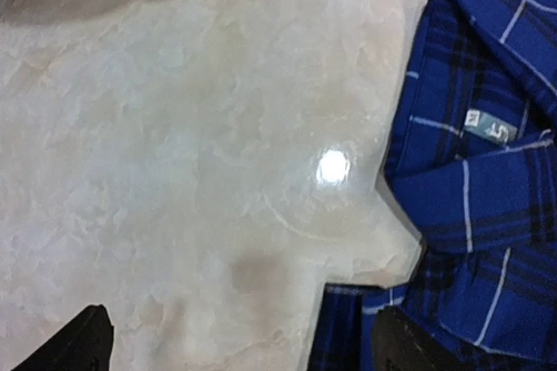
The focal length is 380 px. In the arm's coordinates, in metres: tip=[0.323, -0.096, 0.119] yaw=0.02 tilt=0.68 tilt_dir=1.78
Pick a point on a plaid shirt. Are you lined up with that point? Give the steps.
Plaid shirt: at (490, 169)
Where the gripper would land, going straight down: (272, 275)
Offset right in the picture ≈ 0.125 m
Offset up in the picture ≈ 0.054 m
Picture right, in the arm's axes = (cos(yaw), sin(yaw)) = (cos(0.02), sin(0.02)) = (1.000, 0.020)
Picture up, in the arm's axes = (-sin(yaw), cos(yaw)) = (-0.020, 1.000)
Move = offset right · picture right + offset up · picture up = 0.125 · (1.000, 0.020) + 0.054 · (-0.020, 1.000) = (0.124, 0.057) m
New position = tip + move = (0.323, -0.096) + (0.124, 0.057) = (0.447, -0.039) m
Length of the move = √(0.124² + 0.057²) = 0.136 m
Lined up (within 0.02 m)? 0.136 ≥ 0.02, so no
